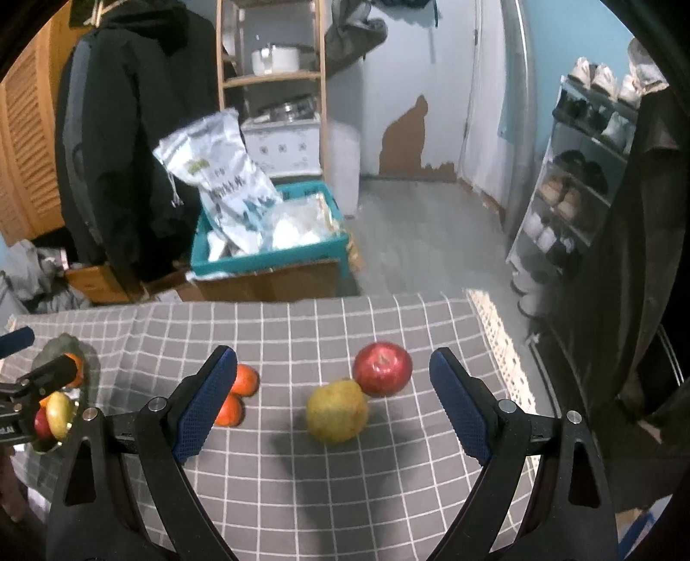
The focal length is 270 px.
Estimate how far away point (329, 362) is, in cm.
35.0
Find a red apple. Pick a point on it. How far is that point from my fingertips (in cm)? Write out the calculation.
Where the fingertips would meet: at (335, 352), depth ≈ 12.9 cm
Red apple: at (382, 369), depth ≈ 28.6 cm
Forward = object depth − fingertip depth = 28.6 − 12.9 = 15.7 cm
Right of the fingertips ≈ 5.4 cm
Down from the fingertips ≈ 6.5 cm
Distance = √(forward² + right² + down²) = √(15.7² + 5.4² + 6.5²) = 17.8 cm
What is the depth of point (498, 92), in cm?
103.8
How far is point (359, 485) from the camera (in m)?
0.233
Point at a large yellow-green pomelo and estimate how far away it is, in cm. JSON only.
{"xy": [336, 408], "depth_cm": 25.2}
